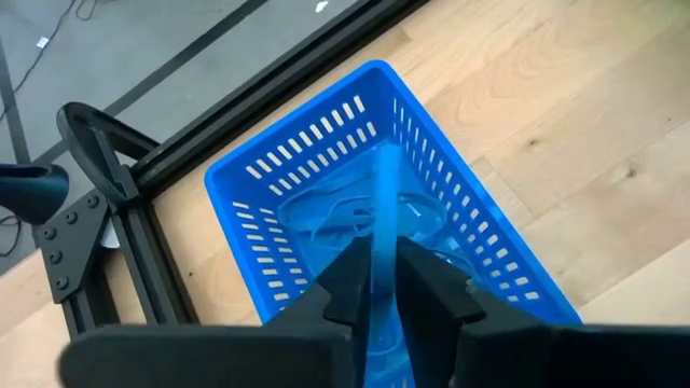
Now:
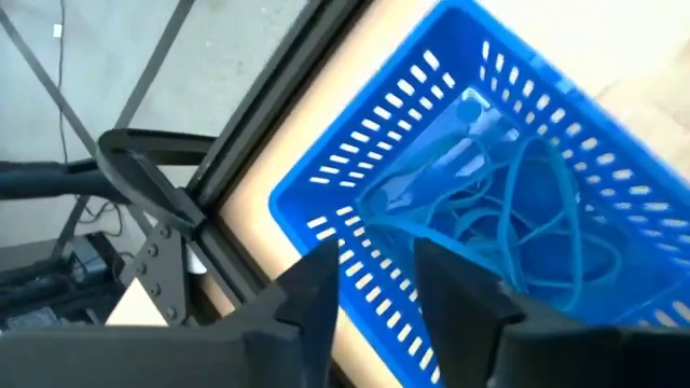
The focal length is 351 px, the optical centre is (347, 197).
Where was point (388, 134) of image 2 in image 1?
[318, 155]
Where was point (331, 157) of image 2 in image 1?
[269, 154]
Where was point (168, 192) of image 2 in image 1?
[112, 166]
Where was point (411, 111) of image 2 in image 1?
[339, 142]
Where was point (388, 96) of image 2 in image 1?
[323, 119]
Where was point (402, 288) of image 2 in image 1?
[297, 283]
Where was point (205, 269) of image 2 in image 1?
[118, 245]
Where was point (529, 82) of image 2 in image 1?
[416, 127]
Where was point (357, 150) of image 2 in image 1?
[290, 157]
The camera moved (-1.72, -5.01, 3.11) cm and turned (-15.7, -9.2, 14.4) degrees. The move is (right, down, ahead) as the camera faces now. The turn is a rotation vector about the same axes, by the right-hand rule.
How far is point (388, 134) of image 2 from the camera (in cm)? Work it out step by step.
Match in image 1: (318, 155)
Lens distortion: small
With the camera's turn undone = (318, 155) rotated by (15.7, 9.2, -14.4) degrees = (351, 55)
Shift in y = 55 - 134 = -79 px
Pixels from centre = 55 - 197 = -142 px
Depth = (focal length * move down - pixels from centre * move ahead) / shift = (351 * (-5.01) - (-142) * 3.11) / (-79) = (-1758.51 - (-441.62)) / (-79) = -1316.89 / (-79) = 16.7 cm
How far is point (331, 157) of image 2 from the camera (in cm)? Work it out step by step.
Match in image 1: (269, 154)
Lens distortion: small
With the camera's turn undone = (269, 154) rotated by (15.7, 9.2, -14.4) degrees = (302, 69)
Shift in y = 69 - 157 = -88 px
Pixels from centre = 69 - 197 = -128 px
Depth = (focal length * move down - pixels from centre * move ahead) / shift = (351 * (-5.01) - (-128) * 3.11) / (-88) = (-1758.51 - (-398.08)) / (-88) = -1360.43 / (-88) = 15.5 cm
